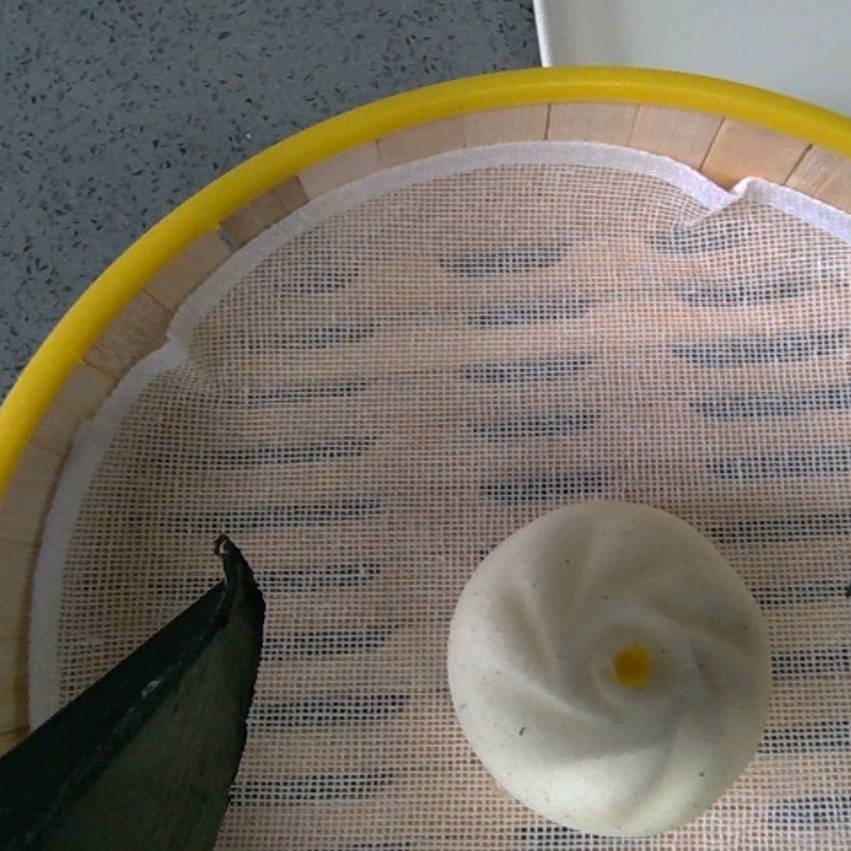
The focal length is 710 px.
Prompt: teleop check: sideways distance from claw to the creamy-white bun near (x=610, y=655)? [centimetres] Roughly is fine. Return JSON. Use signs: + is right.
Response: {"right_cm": 1}

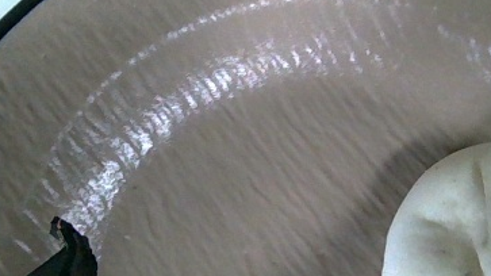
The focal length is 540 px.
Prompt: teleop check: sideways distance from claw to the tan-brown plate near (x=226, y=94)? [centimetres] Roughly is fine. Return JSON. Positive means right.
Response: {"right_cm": -2}

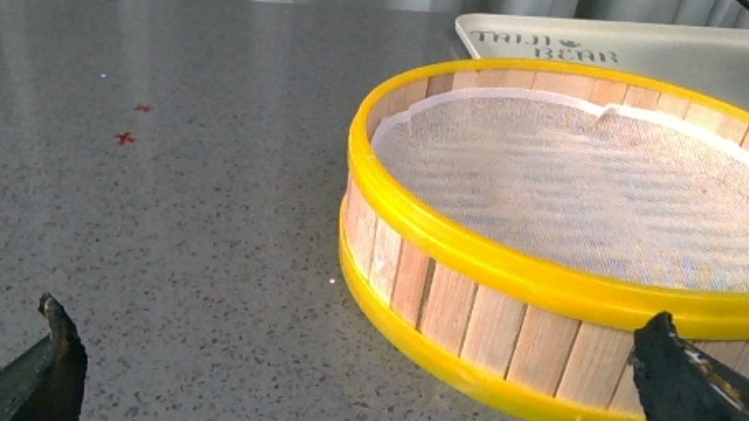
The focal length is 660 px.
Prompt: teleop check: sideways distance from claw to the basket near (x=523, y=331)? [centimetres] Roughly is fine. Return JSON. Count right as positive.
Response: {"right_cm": 7}

